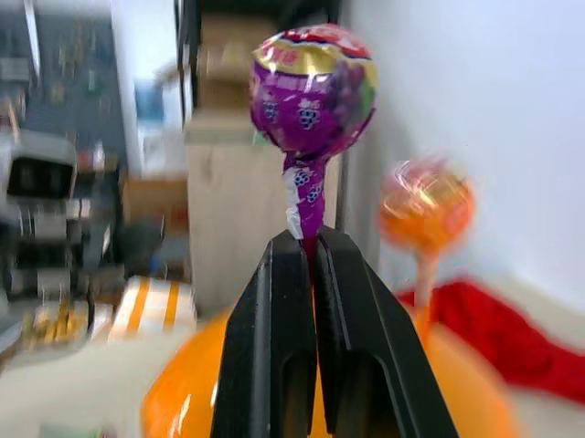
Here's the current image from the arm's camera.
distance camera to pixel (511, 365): 17.0 inches
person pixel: no person in view
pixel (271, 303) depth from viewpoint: 2.5 inches
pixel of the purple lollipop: (313, 86)
